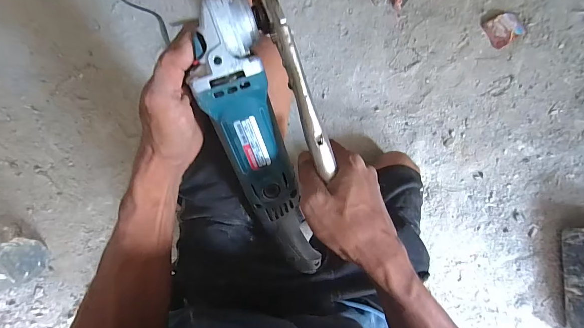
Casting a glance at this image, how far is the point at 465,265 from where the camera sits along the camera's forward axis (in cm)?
73.2

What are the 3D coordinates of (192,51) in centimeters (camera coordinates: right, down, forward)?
(-7.8, -8.9, 26.3)

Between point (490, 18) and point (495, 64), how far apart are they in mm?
119

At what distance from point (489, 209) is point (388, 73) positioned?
413mm

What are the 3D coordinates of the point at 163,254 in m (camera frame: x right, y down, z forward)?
(-0.122, 0.088, 0.310)

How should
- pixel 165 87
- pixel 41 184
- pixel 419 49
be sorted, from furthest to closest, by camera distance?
pixel 419 49, pixel 41 184, pixel 165 87

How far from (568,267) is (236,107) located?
2.845ft

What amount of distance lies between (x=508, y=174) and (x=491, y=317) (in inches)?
13.58

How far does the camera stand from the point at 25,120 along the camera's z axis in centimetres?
72.0

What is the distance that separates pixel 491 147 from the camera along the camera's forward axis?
0.75m

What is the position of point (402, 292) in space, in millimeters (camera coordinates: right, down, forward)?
(91, 105, 250)

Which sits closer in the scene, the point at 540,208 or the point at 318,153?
the point at 318,153

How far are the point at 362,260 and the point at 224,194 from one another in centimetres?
17.6

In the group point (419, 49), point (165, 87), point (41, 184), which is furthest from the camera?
point (419, 49)

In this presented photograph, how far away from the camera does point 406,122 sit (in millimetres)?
759

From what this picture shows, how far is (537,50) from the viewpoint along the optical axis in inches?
31.00

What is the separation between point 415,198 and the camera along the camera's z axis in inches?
23.35

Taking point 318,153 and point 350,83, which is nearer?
point 318,153

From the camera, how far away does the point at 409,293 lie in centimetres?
25.0

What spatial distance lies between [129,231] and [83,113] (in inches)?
22.01

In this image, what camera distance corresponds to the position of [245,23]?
263mm

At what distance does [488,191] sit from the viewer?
0.75 m

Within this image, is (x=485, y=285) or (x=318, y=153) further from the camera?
(x=485, y=285)
